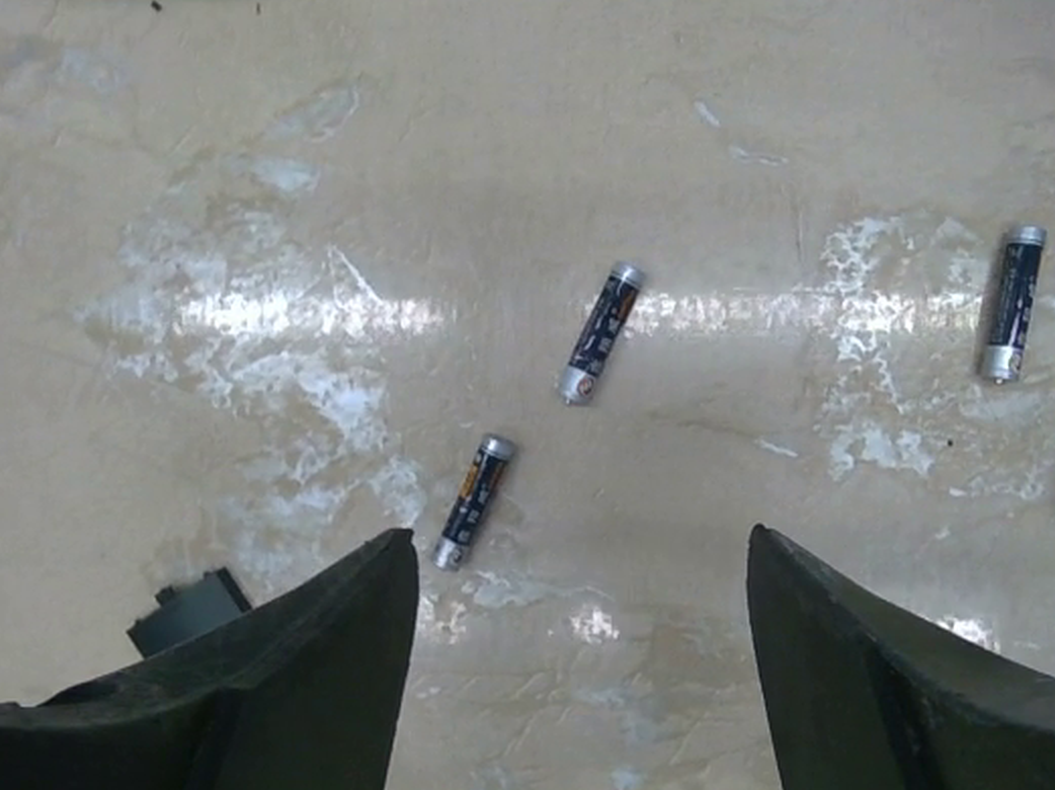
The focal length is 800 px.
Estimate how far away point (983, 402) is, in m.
0.228
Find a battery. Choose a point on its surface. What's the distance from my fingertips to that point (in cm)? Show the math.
Where the fingertips would meet: pixel (579, 548), depth ≈ 14.9 cm
Battery: pixel (614, 306), depth ≈ 22.7 cm
Ahead = object depth − fingertip depth = 22.7 − 14.9 = 7.8 cm
Right of the fingertips ≈ 0.9 cm
Down from the fingertips ≈ -5.9 cm
Total distance = √(ahead² + right² + down²) = √(7.8² + 0.9² + (-5.9)²) = 9.8 cm
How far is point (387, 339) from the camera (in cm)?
24.3
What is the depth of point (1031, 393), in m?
0.227
